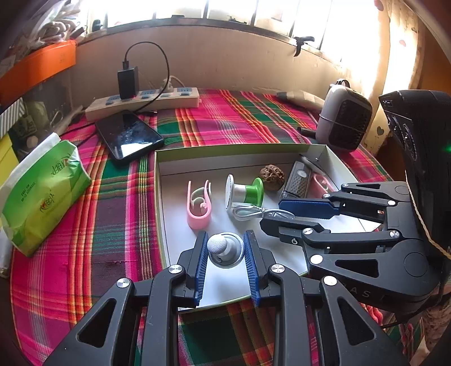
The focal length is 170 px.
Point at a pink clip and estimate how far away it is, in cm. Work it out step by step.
Location: (198, 201)
Edge pixels: (186, 205), (211, 204)
Size in the image = sqrt((211 - 186)^2 + (205 - 204)^2) = 25 px
Real size ≈ 2.2 cm
Depth = focal length * real size / size in the image = 170 * 2.2 / 25 = 15.0 cm
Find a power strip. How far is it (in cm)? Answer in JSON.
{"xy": [182, 97], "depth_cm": 30.3}
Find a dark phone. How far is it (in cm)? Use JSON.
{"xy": [129, 139], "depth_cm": 21.5}
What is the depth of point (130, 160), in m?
0.197
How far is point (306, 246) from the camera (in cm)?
9.9
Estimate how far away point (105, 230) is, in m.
0.136
